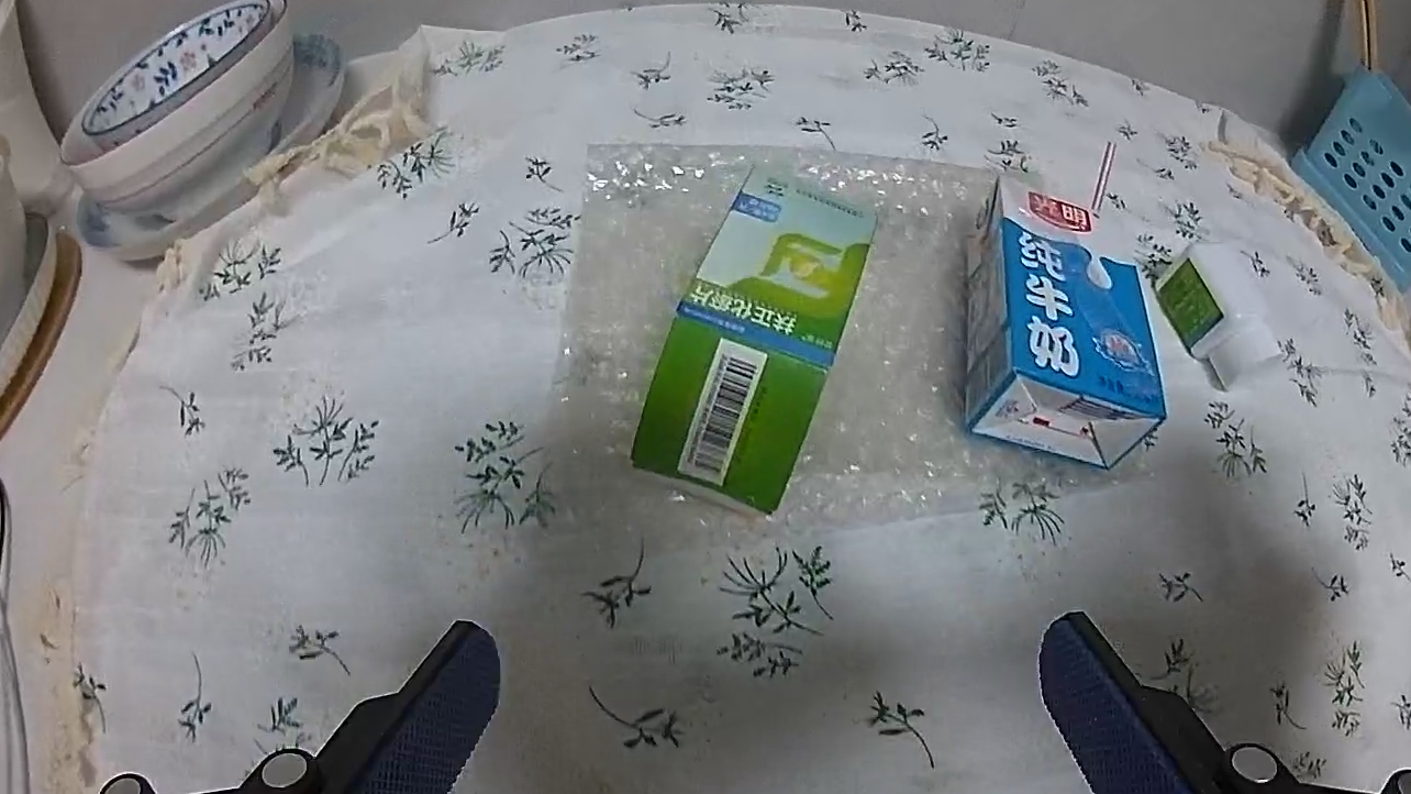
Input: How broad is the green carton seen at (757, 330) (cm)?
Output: 4.6 cm
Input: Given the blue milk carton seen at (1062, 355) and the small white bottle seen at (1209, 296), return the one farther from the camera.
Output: the small white bottle
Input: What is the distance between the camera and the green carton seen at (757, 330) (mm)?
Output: 192 mm
